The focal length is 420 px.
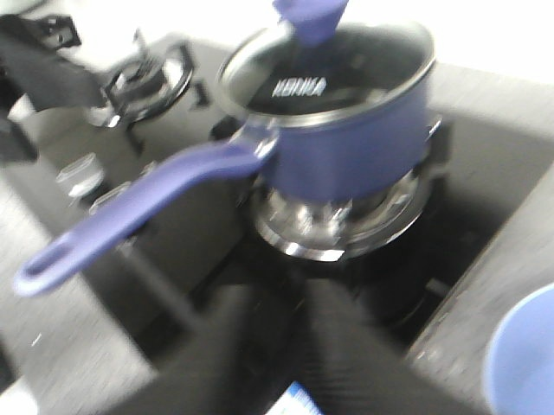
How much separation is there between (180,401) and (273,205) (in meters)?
0.347

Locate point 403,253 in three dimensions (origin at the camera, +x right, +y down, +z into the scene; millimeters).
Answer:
(107, 48, 369)

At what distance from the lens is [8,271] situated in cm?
47.1

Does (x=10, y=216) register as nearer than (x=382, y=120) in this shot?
No

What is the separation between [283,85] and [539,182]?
0.854 feet

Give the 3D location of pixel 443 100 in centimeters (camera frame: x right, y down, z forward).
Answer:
(19.6, -11.8, 51.3)

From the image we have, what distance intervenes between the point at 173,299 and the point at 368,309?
1.072ft

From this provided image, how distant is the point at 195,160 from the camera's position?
0.272 m

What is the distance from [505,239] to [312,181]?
0.175 m

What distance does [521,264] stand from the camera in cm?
34.1

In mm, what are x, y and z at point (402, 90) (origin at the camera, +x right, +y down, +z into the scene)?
(82, -72, 284)

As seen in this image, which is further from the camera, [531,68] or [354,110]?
[531,68]

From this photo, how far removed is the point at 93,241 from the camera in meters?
0.234

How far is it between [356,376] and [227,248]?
0.327 metres

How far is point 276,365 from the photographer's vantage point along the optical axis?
323mm

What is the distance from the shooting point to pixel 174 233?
0.456m

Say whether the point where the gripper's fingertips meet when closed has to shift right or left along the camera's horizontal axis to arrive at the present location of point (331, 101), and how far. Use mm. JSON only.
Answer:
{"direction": "right", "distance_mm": 34}

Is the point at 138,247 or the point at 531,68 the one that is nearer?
the point at 138,247

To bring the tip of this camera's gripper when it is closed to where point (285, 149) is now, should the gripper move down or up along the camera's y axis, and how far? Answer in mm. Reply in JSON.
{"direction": "up", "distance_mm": 68}

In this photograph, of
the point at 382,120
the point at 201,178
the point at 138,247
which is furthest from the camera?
the point at 138,247

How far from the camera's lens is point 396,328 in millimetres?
87

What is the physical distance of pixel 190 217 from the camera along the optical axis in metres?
0.467

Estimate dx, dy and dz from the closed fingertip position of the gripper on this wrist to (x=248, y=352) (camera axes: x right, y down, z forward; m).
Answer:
(-0.026, 0.090, 0.218)

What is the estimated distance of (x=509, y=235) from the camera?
1.189 ft

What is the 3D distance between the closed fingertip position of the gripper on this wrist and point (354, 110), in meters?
0.192

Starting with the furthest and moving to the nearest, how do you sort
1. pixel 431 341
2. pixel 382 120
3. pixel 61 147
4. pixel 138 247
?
pixel 61 147
pixel 138 247
pixel 431 341
pixel 382 120

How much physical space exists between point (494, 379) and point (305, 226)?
201 millimetres
